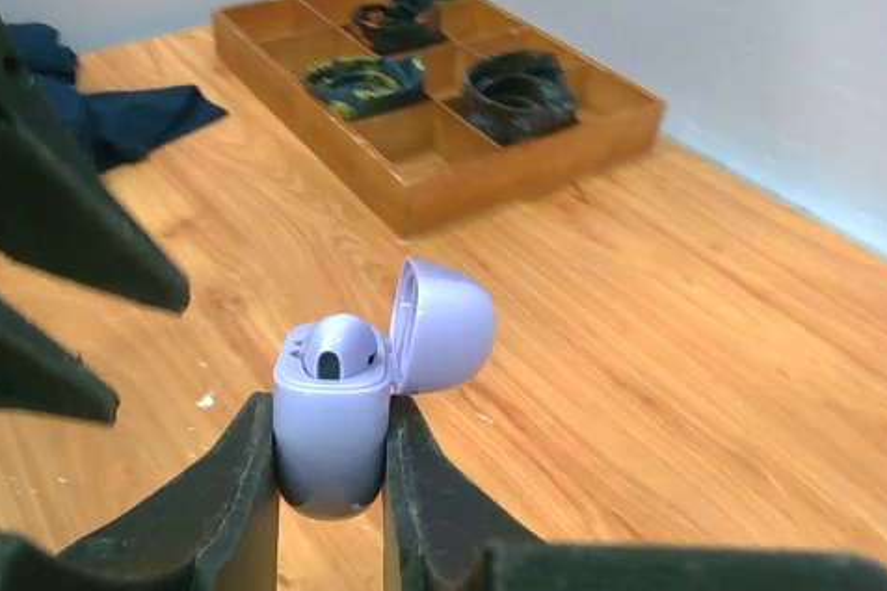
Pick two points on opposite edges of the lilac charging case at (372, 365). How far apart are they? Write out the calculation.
Physical size ~ 4.6 cm
Endpoints: (279, 480), (451, 270)
Size in pixels = sqrt((451 - 279)**2 + (480 - 270)**2) = 271 px
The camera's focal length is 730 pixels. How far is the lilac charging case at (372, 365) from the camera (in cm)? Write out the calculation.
Depth = focal length * physical size / size in pixels = 730 * 4.6 / 271 = 12.4 cm
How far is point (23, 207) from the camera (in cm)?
21.3
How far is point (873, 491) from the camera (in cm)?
38.8
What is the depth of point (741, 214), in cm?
57.1
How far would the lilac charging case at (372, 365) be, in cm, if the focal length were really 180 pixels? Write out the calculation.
Depth = focal length * physical size / size in pixels = 180 * 4.6 / 271 = 3.1 cm
